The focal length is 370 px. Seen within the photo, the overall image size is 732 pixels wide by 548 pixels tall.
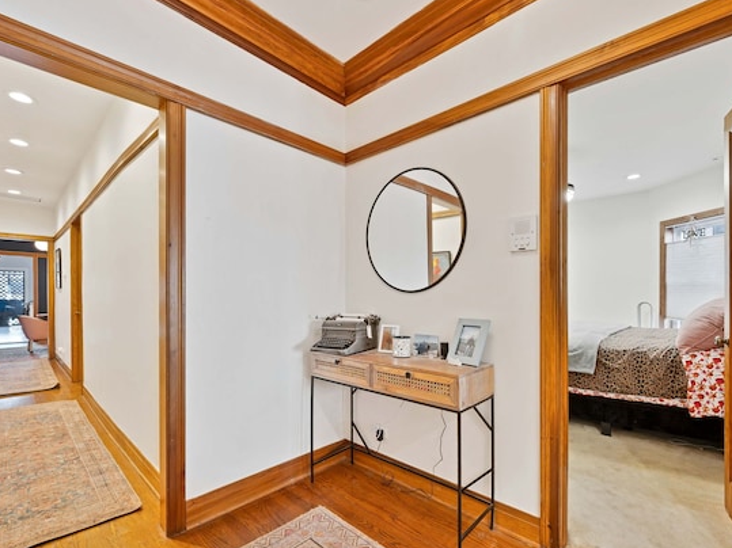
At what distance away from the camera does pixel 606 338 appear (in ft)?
10.5

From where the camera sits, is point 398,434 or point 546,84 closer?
point 546,84

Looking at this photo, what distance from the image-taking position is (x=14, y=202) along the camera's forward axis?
6201mm

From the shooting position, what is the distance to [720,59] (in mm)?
2278

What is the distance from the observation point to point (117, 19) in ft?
5.59

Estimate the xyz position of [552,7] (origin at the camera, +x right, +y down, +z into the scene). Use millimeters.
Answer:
(864, -1235, 1693)

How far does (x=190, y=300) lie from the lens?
6.29 ft

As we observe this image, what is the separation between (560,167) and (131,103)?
278cm

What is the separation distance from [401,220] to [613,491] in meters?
2.04

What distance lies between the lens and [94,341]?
12.0ft

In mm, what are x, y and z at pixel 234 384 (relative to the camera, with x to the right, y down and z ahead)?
(-732, 619, 2079)

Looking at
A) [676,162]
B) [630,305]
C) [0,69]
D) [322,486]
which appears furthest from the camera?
[630,305]

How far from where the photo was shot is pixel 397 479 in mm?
2256

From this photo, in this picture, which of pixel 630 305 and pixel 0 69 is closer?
pixel 0 69

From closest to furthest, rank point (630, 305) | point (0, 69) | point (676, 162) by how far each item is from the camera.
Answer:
point (0, 69)
point (676, 162)
point (630, 305)

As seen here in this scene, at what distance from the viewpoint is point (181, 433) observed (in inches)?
72.6

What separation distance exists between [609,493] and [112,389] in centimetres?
363

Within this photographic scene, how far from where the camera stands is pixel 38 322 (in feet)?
22.4

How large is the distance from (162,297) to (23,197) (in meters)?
6.14

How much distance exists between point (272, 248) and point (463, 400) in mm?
1398

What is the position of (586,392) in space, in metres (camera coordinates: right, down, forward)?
(1.82, 0.98, 2.97)

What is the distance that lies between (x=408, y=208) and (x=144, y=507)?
226cm

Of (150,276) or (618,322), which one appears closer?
(150,276)
